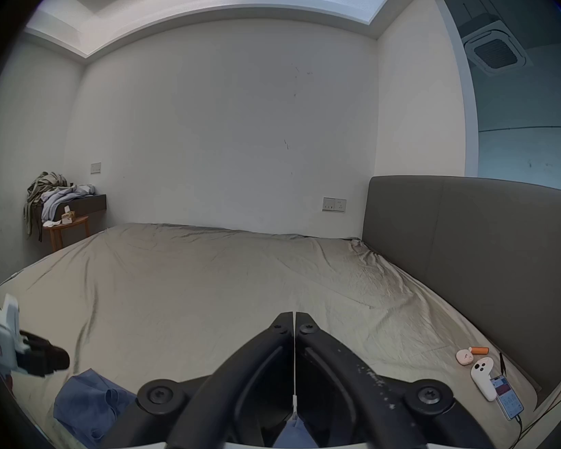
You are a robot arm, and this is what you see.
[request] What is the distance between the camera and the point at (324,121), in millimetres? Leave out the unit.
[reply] 1264
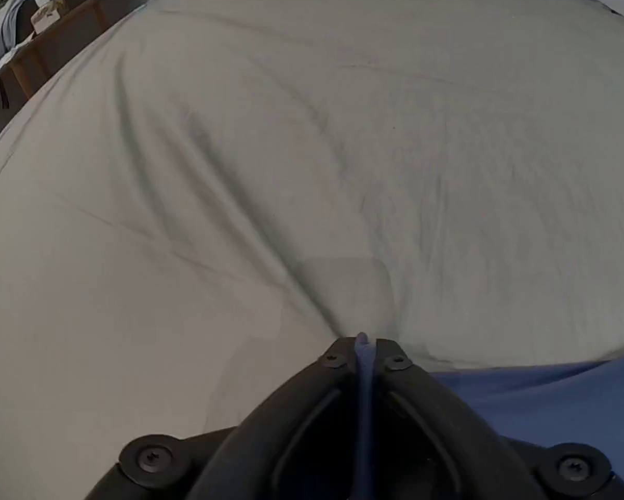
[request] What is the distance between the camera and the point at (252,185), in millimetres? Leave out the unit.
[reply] 173
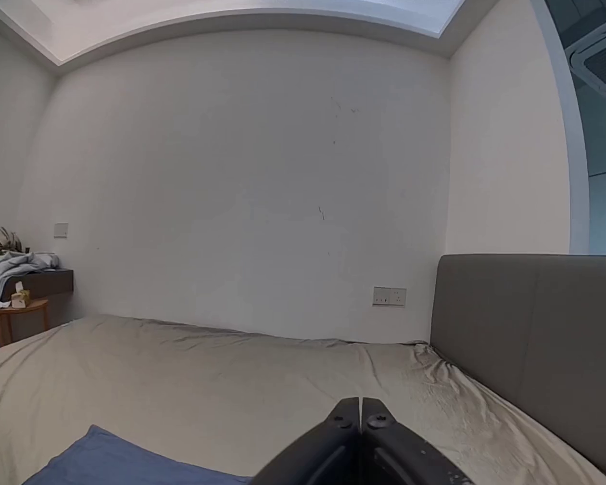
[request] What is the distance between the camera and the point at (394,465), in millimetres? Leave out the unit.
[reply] 54
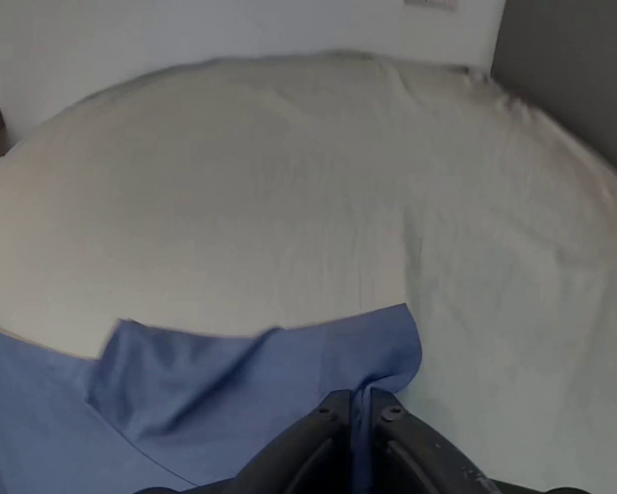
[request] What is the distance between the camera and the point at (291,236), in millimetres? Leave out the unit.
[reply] 223
